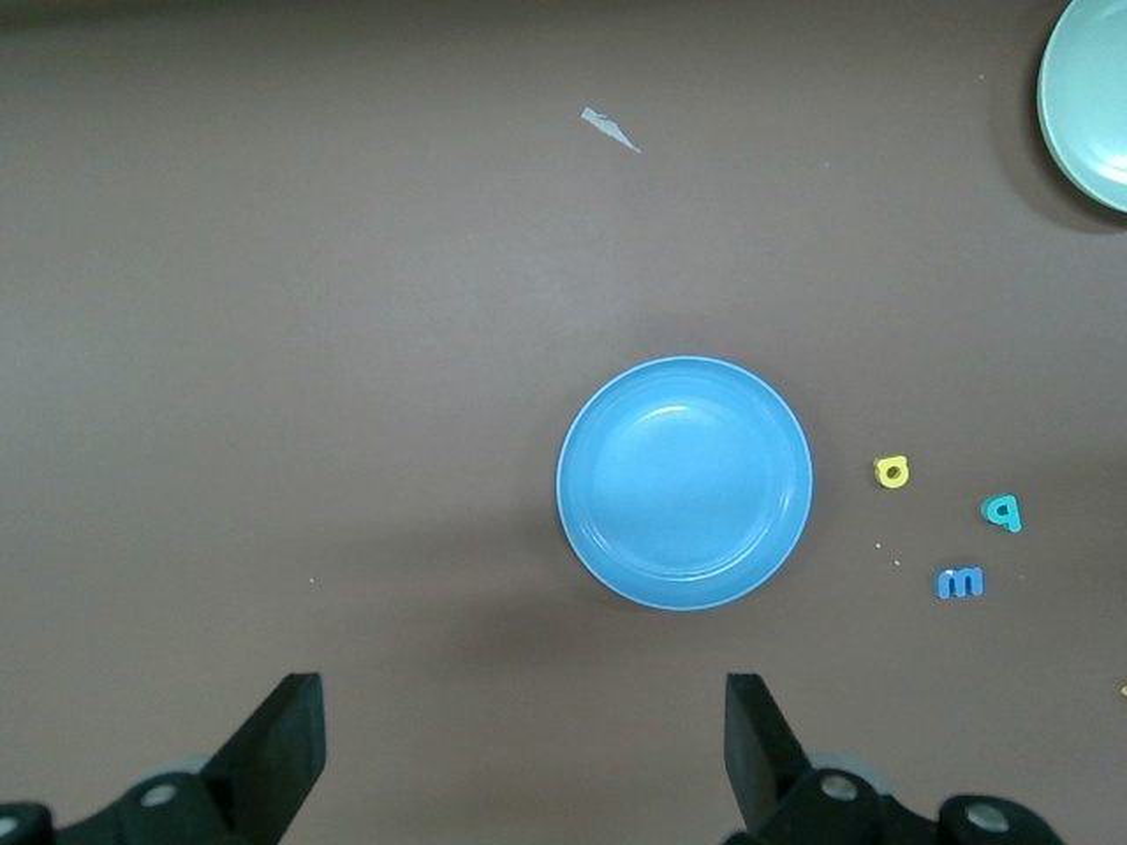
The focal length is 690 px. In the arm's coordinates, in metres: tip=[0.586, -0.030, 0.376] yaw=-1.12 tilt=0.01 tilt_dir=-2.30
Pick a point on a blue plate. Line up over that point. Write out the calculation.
Blue plate: at (687, 474)
Spot straight below the gripper: (555, 462)
Gap right in the picture ≈ 0.105 m
Gap up in the picture ≈ -0.011 m
Picture right, in the arm's axes = (cos(yaw), sin(yaw)) = (cos(-1.12), sin(-1.12)) = (0.436, -0.900)
Picture up, in the arm's axes = (-sin(yaw), cos(yaw)) = (0.900, 0.436)
Move = gap right × picture right + gap up × picture up = 0.105 × (0.436, -0.900) + (-0.011) × (0.900, 0.436) = (0.036, -0.099) m
New position = tip + move = (0.586, -0.030) + (0.036, -0.099) = (0.622, -0.129) m
Length of the move = √(0.036² + (-0.099)²) = 0.105 m
Lined up before the move (within 0.02 m)? 0.105 ≥ 0.02, so no
